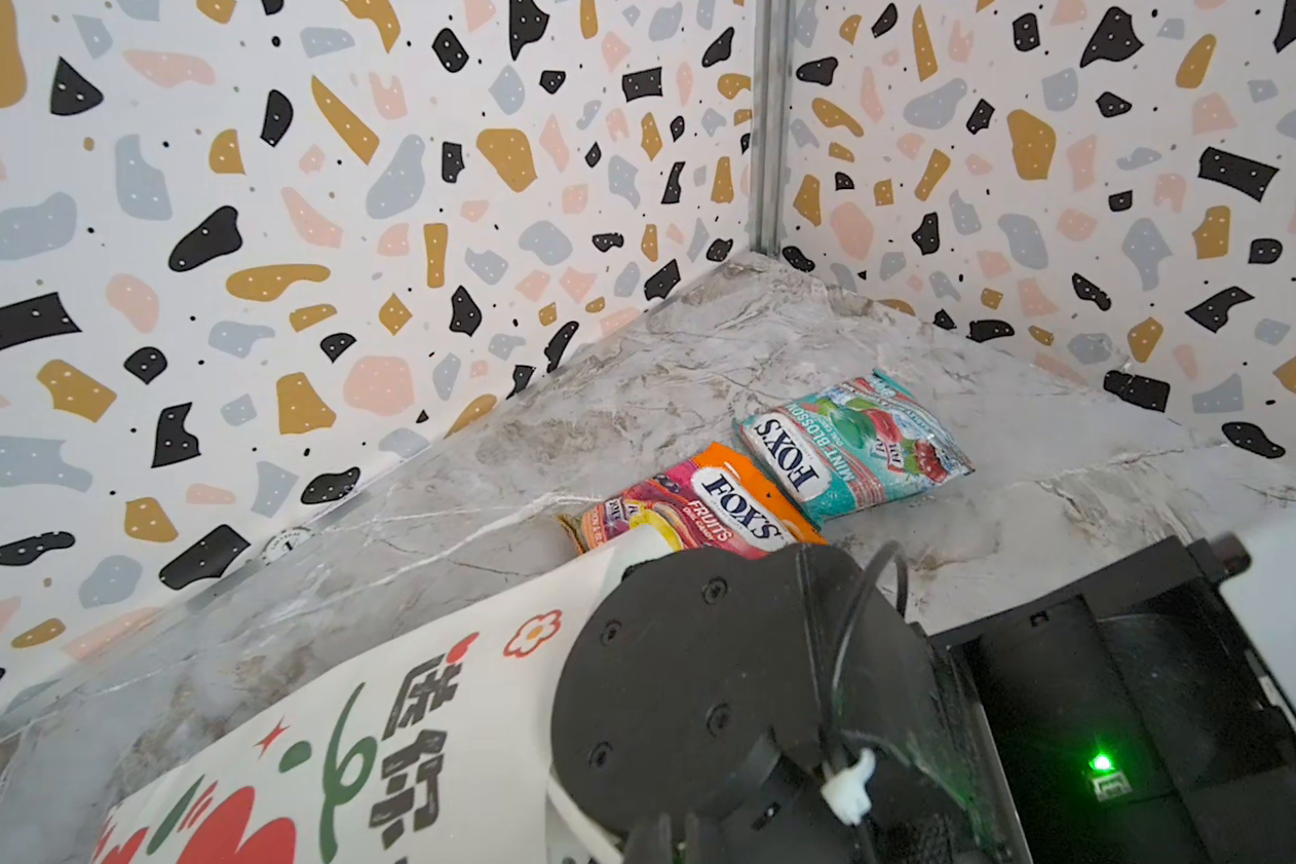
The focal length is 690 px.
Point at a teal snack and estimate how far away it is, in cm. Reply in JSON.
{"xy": [854, 447], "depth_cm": 53.4}
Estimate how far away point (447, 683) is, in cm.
18.9
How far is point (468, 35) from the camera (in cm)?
50.8
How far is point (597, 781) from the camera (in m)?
0.132
